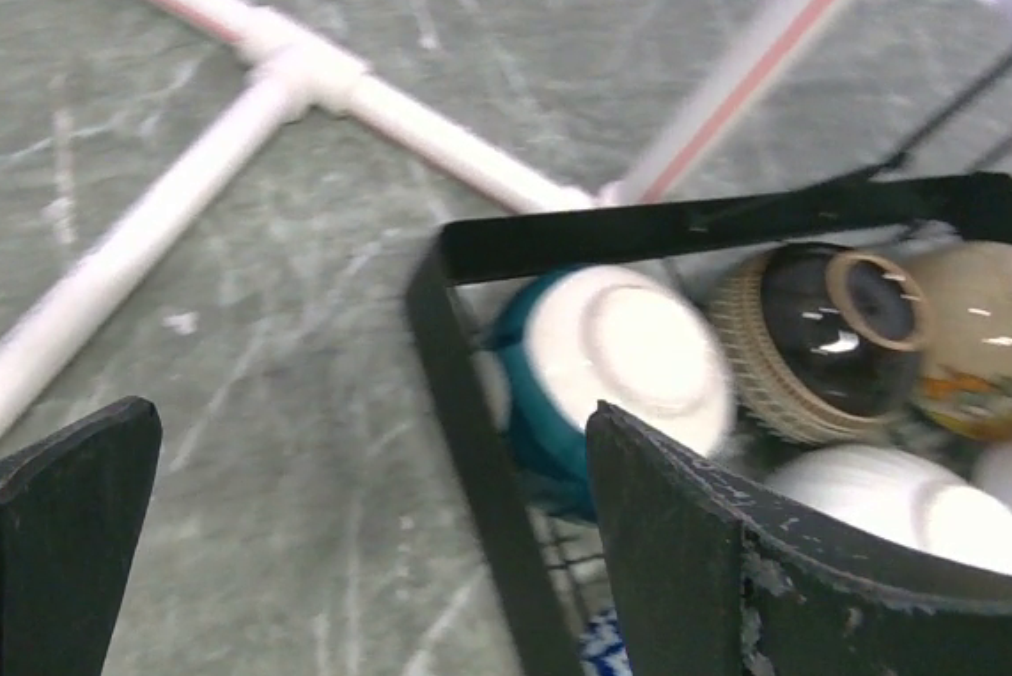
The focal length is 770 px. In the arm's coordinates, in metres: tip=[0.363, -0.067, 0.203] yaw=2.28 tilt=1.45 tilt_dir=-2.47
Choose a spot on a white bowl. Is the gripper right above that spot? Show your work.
White bowl: at (874, 487)
Spot straight below the gripper: (264, 606)
Error right in the picture ≈ 0.240 m
Error up in the picture ≈ 0.046 m
Picture right, in the arm's axes = (cos(yaw), sin(yaw)) = (cos(2.28), sin(2.28)) = (-0.651, 0.759)
Picture up, in the arm's axes = (-sin(yaw), cos(yaw)) = (-0.759, -0.651)
Move = error right · picture right + error up · picture up = 0.240 · (-0.651, 0.759) + 0.046 · (-0.759, -0.651) = (-0.191, 0.152) m
New position = tip + move = (0.363, -0.067) + (-0.191, 0.152) = (0.172, 0.085) m
Length of the move = √((-0.191)² + 0.152²) = 0.244 m
Lined up (within 0.02 m)? 0.244 ≥ 0.02, so no
